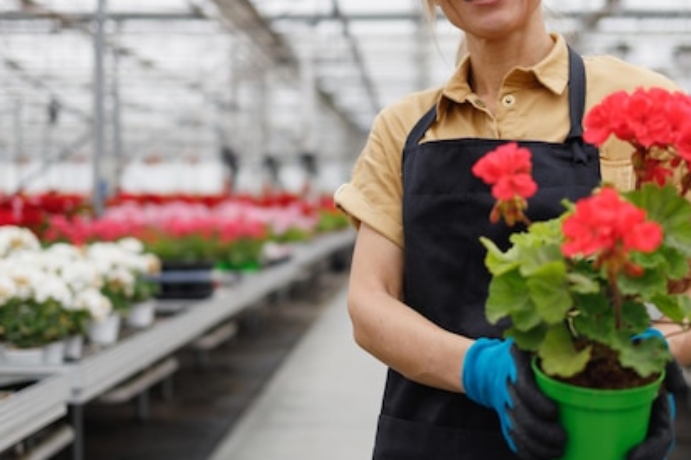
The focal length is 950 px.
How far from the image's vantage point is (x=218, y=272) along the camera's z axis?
5590 millimetres

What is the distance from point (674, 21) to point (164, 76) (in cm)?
891

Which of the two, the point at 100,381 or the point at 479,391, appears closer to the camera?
the point at 479,391

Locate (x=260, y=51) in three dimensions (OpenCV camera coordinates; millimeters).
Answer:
(-1064, -2236, 11780)

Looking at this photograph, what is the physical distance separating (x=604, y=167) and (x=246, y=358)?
18.7 feet

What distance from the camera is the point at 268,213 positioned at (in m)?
8.14

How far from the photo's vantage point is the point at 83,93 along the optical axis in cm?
2132

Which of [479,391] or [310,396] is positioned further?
[310,396]

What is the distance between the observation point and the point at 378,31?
49.2 ft

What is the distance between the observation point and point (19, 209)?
4.82 meters

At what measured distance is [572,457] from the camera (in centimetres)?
93

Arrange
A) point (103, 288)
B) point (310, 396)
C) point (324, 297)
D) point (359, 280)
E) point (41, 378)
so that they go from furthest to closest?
point (324, 297) → point (310, 396) → point (103, 288) → point (41, 378) → point (359, 280)

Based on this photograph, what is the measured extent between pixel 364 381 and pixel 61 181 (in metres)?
26.8

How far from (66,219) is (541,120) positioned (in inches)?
182

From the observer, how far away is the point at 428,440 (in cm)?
116

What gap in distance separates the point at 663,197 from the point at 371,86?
20113 millimetres

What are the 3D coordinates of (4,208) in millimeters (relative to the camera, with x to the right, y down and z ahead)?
(-1742, -114, 4887)

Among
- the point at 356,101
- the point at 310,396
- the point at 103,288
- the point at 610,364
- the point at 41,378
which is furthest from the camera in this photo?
the point at 356,101

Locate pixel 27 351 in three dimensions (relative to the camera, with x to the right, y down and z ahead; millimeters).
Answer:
(-1012, 385, 3070)

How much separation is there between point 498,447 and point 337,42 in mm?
13731

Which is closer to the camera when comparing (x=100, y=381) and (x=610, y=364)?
(x=610, y=364)

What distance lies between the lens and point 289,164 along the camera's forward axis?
31.6 m

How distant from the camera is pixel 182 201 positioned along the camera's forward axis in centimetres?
869
